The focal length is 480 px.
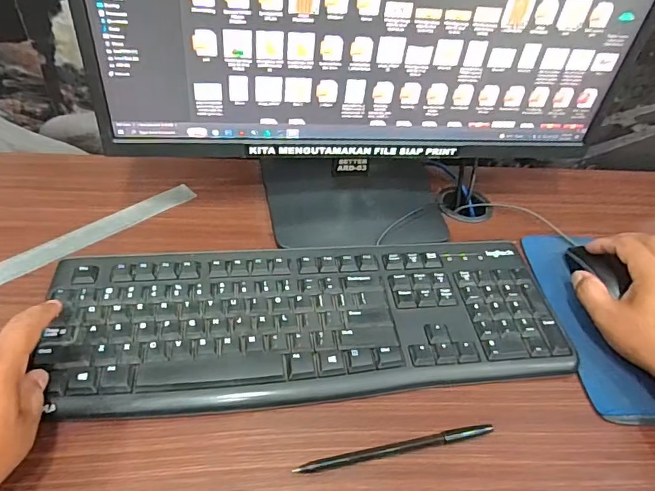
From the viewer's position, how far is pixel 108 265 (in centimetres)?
42.6

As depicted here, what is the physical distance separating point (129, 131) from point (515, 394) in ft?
1.326

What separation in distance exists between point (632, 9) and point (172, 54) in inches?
15.97

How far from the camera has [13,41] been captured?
49.9 cm

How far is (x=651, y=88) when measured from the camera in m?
0.606

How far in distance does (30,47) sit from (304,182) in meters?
0.325

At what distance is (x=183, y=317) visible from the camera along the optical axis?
39.3 centimetres

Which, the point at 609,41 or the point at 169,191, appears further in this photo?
the point at 169,191

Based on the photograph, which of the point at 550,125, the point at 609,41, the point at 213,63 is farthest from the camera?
the point at 550,125

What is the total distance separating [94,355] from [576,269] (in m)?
0.437

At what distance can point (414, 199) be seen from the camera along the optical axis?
543 mm

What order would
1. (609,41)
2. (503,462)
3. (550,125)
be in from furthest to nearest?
(550,125), (609,41), (503,462)

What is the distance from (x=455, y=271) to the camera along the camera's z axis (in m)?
0.460

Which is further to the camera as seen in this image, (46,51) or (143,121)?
(46,51)

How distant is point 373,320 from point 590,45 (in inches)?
12.84

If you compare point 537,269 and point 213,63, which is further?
point 537,269

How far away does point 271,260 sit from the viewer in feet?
1.463

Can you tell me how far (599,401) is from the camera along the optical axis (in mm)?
394

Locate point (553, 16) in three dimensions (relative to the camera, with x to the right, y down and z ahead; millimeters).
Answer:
(199, -202, 425)

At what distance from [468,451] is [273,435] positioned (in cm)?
14.3

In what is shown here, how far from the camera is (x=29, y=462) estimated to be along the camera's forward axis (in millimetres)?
322

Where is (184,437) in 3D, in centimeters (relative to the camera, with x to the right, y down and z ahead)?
(-10.3, 13.7, 34.1)

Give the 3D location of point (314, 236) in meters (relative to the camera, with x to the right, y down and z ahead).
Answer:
(-0.014, -0.010, 0.499)
